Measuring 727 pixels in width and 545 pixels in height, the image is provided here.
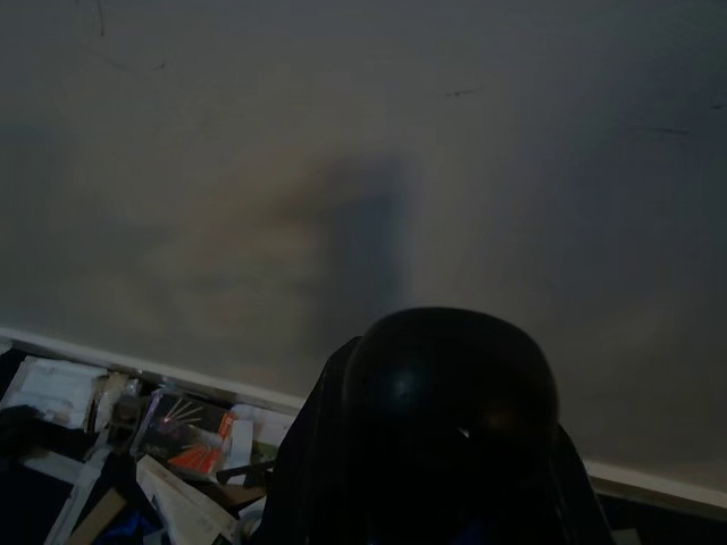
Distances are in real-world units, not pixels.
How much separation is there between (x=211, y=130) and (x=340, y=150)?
7.4 cm

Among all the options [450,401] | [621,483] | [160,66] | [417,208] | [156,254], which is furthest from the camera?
[621,483]

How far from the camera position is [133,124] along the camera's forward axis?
26.5cm

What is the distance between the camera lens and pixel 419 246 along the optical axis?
0.998 feet

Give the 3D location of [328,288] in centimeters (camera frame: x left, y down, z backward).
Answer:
(3.4, 1.4, -38.3)

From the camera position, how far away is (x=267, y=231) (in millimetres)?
330

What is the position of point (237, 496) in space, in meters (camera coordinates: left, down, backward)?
(0.196, 0.334, -0.680)

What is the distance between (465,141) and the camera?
0.736 ft

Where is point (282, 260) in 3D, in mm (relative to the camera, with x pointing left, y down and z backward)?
(69, -9, -362)

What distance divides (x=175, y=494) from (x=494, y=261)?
592 mm

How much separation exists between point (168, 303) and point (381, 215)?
313mm

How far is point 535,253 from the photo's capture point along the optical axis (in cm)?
28.5

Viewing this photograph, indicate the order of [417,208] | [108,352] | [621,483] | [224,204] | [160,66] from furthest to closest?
[108,352] > [621,483] > [224,204] > [417,208] > [160,66]

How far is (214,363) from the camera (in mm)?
654

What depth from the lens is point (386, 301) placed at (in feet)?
1.242

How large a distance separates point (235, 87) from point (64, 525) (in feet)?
2.496

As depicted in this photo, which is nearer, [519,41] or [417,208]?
[519,41]

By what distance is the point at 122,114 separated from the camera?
0.260 metres

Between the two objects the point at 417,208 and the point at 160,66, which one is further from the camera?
the point at 417,208

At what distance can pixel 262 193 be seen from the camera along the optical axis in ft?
0.963

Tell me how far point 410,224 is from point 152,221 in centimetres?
20.6

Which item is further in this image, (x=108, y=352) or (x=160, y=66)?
(x=108, y=352)

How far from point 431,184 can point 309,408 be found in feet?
0.648
